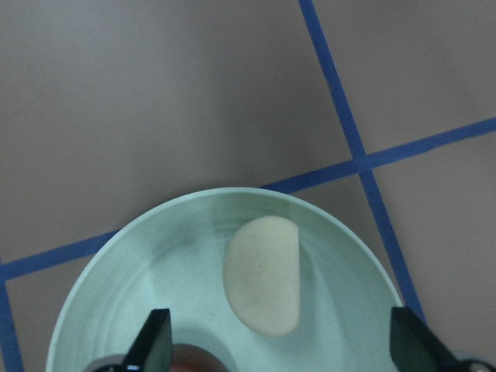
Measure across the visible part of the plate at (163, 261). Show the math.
Physical span ≈ 17.2 cm
Opposite edges: (77, 279), (389, 279)
Span in pixels = 389 − 77 = 312 px
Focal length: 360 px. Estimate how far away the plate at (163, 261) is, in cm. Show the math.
Distance from the camera = focal length × physical span / span in pixels = 360 × 17.2 / 312 = 19.8 cm
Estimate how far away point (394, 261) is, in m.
0.237
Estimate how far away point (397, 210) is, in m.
0.242
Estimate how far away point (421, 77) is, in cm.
25.8
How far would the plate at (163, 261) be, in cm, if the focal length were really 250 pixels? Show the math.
Distance from the camera = focal length × physical span / span in pixels = 250 × 17.2 / 312 = 13.8 cm
